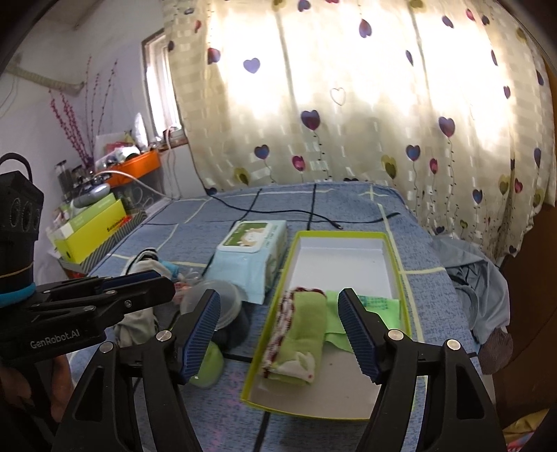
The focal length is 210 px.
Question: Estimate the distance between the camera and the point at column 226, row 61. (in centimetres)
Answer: 46.0 cm or so.

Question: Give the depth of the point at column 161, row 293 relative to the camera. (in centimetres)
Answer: About 13.1 cm from the camera.

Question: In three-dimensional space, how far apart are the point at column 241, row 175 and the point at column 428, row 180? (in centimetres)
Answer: Around 59.4 cm, point to point.

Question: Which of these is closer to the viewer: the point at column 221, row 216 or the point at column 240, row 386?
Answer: That's the point at column 240, row 386.

